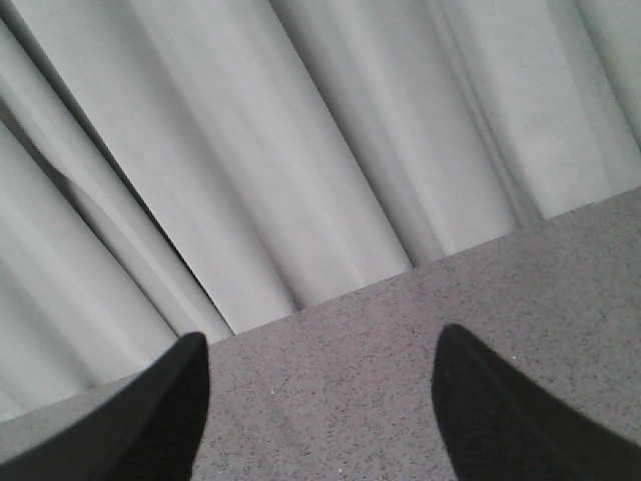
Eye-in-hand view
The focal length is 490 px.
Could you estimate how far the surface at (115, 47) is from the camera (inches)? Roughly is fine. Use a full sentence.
The surface at (115, 47) is at a depth of 21 in.
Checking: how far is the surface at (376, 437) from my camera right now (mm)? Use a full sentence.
The distance between the lens and the surface at (376, 437) is 429 mm.
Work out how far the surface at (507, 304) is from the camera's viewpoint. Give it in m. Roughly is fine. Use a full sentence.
From the viewpoint of this photo, the surface at (507, 304) is 0.50 m away.
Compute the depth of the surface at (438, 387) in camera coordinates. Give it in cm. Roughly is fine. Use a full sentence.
Seen from the camera, the surface at (438, 387) lies at a depth of 11 cm.
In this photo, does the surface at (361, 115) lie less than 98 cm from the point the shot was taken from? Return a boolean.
True
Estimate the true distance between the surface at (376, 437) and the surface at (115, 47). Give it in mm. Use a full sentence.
The actual distance between the surface at (376, 437) and the surface at (115, 47) is close to 482 mm.
